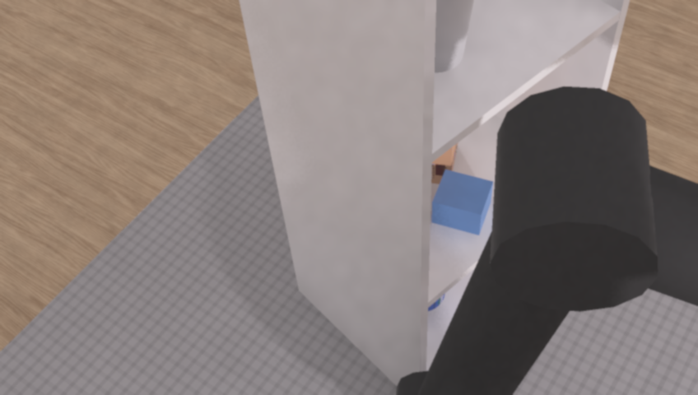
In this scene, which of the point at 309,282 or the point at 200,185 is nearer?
the point at 309,282

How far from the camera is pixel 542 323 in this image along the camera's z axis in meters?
0.57

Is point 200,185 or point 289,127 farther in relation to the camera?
point 200,185

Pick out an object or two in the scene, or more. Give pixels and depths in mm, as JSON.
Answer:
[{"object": "block", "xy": [462, 202], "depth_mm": 857}]

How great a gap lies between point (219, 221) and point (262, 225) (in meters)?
0.06

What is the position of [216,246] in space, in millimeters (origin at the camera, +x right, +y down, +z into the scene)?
(-185, 68, 1174)

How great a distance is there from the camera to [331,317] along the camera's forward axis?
107.7 centimetres

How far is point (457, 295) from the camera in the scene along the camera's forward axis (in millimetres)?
1092

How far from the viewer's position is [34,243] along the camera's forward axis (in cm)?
219.5

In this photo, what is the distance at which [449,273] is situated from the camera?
33.41 inches

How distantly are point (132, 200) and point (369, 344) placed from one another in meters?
1.39

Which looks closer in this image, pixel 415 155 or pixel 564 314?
pixel 564 314

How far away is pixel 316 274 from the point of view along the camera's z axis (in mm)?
1021

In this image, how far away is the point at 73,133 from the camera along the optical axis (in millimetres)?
2426

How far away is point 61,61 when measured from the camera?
2.62m

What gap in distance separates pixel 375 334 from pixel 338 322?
97 millimetres

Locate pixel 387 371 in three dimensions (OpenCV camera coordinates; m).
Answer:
(0.046, 0.211, 1.026)

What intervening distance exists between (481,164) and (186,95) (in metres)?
1.70
